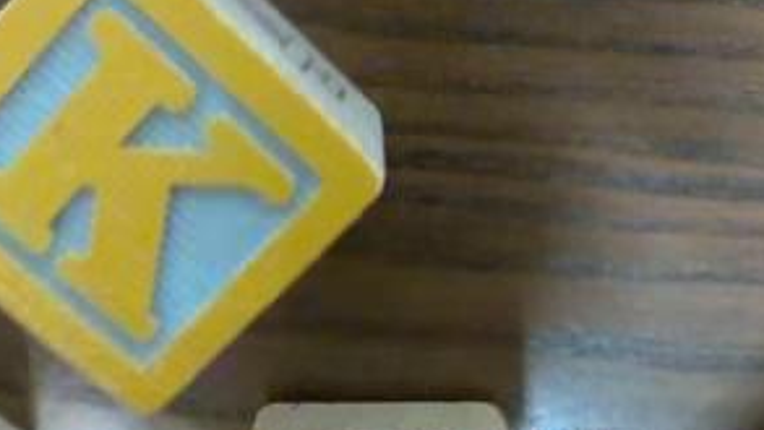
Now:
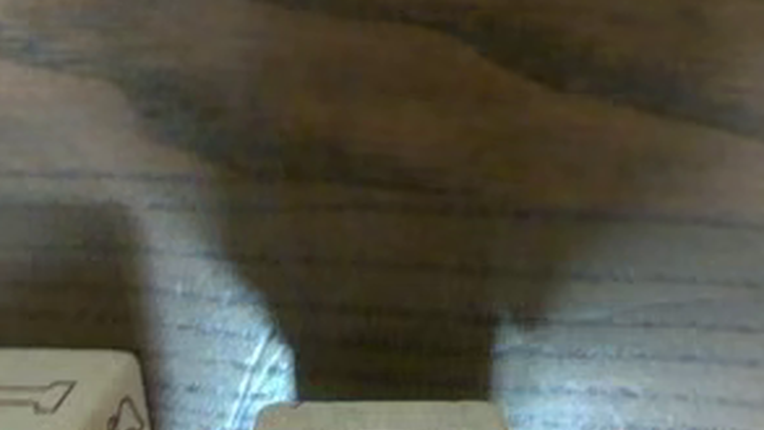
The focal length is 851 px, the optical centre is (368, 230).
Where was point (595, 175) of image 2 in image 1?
out of view
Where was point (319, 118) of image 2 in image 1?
out of view
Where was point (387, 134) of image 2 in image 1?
out of view
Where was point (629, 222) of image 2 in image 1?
out of view
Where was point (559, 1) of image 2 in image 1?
out of view
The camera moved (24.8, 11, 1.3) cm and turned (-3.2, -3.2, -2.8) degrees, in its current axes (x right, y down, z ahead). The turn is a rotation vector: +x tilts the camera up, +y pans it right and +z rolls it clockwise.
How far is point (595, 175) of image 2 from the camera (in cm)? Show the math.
Match in image 1: out of view, so can't triangulate
Estimated depth ≈ 10.5 cm
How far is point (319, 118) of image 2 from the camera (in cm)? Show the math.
Match in image 1: out of view, so can't triangulate
Estimated depth ≈ 10.5 cm
